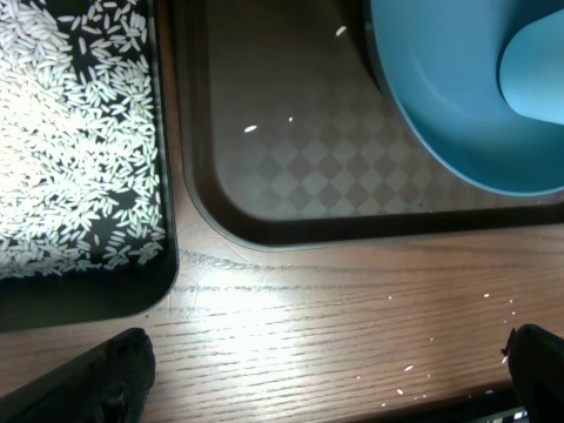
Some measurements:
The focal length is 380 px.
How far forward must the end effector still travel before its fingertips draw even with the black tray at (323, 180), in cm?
13.8 centimeters
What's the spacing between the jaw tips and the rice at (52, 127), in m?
0.168 meters
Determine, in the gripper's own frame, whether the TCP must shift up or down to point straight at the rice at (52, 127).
up
